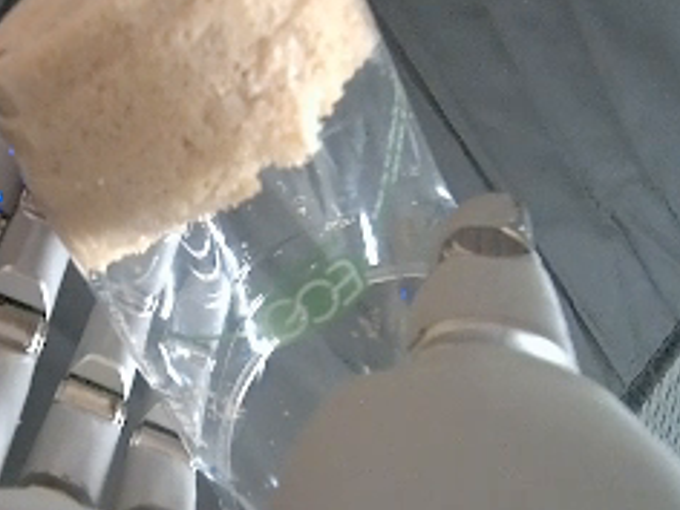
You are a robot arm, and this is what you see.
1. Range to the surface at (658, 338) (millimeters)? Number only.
930
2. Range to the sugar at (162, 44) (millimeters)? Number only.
90
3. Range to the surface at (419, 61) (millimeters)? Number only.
685
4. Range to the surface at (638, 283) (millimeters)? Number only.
902
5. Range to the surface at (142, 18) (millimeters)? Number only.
88
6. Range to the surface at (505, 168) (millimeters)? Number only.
763
